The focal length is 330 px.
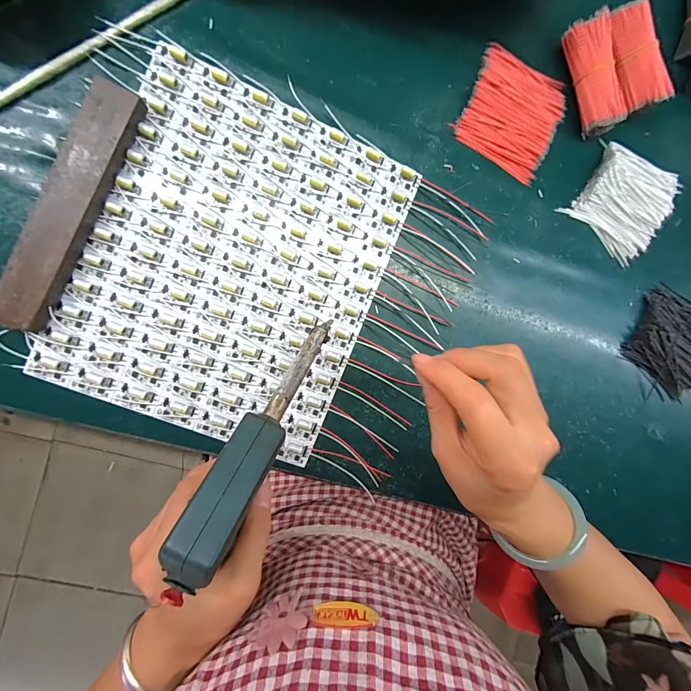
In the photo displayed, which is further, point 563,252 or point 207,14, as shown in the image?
point 563,252

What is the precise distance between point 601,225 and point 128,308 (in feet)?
1.465

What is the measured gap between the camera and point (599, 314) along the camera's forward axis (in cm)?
34.3

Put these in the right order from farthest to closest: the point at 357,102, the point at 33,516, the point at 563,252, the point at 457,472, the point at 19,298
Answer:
1. the point at 33,516
2. the point at 563,252
3. the point at 357,102
4. the point at 19,298
5. the point at 457,472

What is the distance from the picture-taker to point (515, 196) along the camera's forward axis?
12.68 inches

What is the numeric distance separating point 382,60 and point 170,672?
0.496 metres

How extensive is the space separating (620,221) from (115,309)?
0.474m

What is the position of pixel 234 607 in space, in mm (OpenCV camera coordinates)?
(-67, 158, 201)

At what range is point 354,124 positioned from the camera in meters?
0.293

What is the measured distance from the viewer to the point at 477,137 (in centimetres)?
30.8

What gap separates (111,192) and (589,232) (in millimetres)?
438

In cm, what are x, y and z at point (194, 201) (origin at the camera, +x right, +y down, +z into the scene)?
(-12.7, -12.1, 28.0)

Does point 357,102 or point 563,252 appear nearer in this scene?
point 357,102

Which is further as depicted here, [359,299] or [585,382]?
[585,382]

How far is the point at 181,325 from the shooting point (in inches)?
11.24

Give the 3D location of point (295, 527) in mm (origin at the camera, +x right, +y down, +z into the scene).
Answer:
(-52, 189, 347)

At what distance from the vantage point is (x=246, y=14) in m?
0.277

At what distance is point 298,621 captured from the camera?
0.660ft

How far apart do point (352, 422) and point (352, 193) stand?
20.8 cm

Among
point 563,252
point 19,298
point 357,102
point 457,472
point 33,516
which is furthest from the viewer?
point 33,516

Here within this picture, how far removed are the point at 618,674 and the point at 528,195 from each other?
15.35 inches

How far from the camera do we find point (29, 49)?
0.262 m

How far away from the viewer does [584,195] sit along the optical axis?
32.6 centimetres
